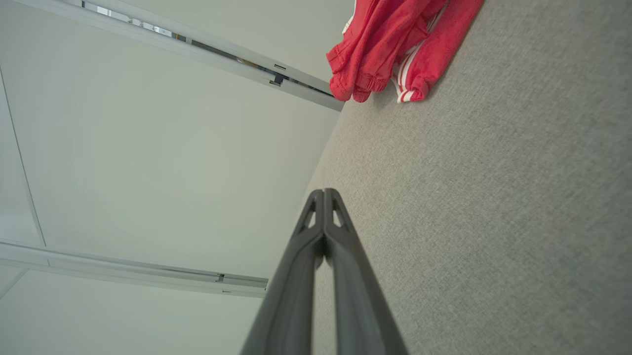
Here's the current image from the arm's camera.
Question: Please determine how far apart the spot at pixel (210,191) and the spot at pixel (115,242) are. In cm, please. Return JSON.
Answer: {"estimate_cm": 45.9}

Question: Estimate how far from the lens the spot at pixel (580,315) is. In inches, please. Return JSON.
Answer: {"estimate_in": 4.3}

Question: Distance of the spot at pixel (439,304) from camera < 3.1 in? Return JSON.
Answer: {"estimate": false}

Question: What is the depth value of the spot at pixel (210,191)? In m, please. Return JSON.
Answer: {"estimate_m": 0.853}

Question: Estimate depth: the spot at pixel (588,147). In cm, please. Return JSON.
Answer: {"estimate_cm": 11.6}

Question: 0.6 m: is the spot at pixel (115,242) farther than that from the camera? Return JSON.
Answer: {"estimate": true}

